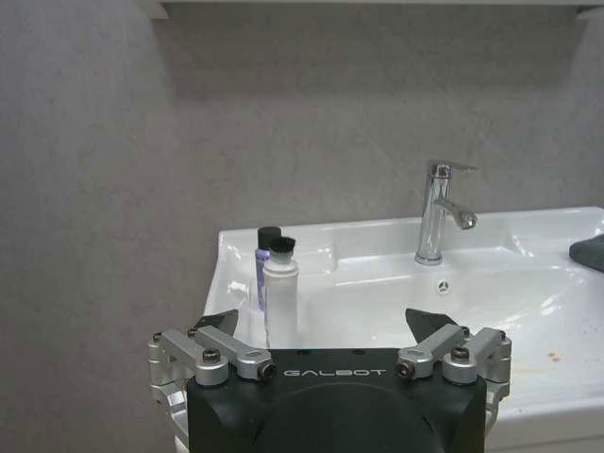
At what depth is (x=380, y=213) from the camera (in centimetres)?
73.4

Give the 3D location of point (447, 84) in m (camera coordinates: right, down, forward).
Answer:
(0.267, -0.274, 0.677)

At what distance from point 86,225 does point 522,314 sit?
31.51 inches

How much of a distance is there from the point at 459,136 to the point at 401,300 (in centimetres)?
33.8

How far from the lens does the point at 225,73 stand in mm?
623

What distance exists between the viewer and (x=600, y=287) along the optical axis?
0.610m

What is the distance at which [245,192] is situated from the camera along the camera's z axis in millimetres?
687

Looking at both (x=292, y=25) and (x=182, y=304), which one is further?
(x=182, y=304)

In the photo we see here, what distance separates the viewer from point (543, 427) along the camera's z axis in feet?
1.024

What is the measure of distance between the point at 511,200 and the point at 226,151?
588mm

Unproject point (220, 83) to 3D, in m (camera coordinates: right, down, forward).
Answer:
(-0.142, -0.254, 0.626)

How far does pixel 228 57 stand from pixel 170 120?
147 mm

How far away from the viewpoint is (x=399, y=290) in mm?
646

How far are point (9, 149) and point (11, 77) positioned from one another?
0.116 m

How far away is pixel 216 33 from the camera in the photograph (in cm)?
60.3

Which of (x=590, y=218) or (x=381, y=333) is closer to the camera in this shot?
(x=381, y=333)

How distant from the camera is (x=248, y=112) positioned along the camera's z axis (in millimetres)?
646

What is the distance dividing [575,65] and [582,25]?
0.068 m

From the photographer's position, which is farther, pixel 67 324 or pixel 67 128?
pixel 67 324

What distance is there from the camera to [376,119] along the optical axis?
0.678 meters

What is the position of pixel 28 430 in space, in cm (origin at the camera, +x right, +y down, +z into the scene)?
(-58.0, 41.9, 77.1)
